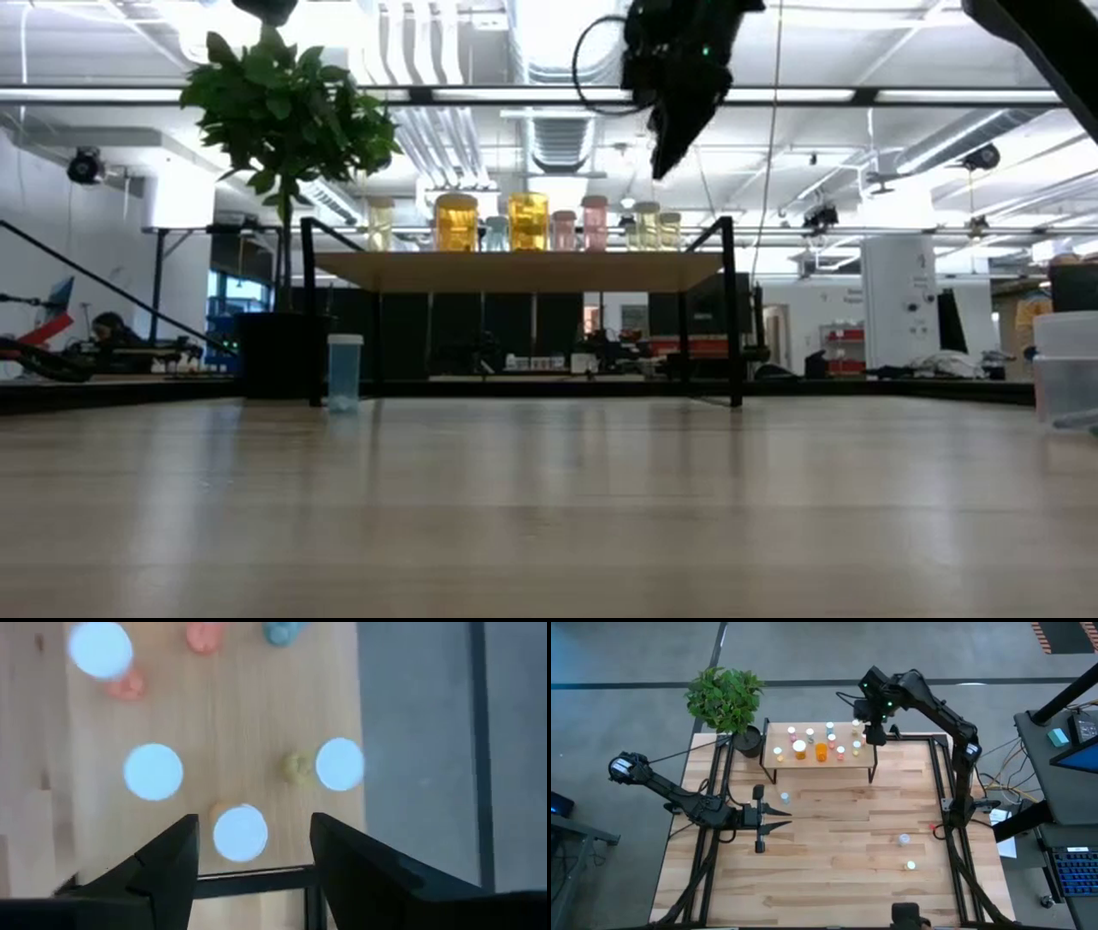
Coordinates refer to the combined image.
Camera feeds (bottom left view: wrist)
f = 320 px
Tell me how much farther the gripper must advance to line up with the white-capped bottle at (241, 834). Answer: Looks like 3.9 centimetres.
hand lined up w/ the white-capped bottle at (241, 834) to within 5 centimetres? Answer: yes
